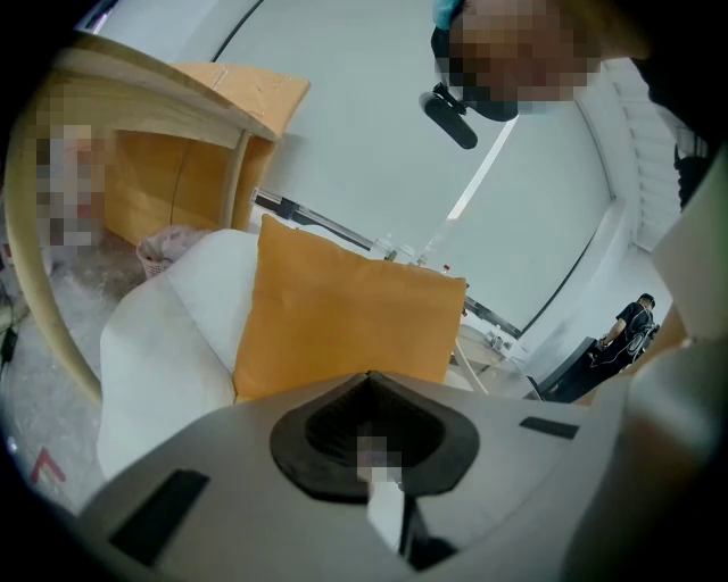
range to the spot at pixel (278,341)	10.2 inches
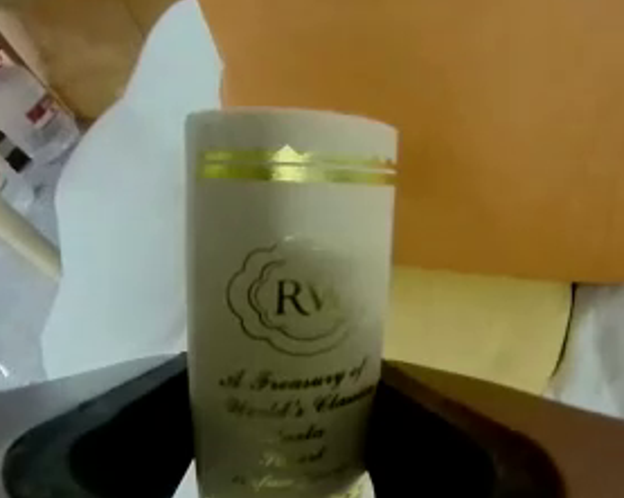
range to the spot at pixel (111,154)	14.8 inches
